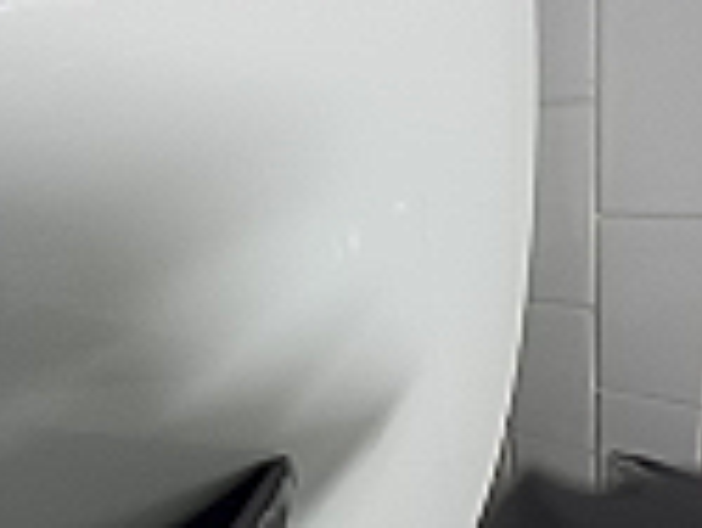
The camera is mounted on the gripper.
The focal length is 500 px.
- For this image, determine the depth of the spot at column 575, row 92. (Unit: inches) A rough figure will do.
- 13 inches, roughly.
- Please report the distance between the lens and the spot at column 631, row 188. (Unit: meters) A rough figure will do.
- I'd say 0.34 meters.
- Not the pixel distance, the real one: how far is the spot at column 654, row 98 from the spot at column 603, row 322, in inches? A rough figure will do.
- Somewhere around 7 inches.
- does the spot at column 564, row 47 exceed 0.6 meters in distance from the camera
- No
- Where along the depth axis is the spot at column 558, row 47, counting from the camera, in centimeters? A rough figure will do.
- Its depth is about 32 centimeters.
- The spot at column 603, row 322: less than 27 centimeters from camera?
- No
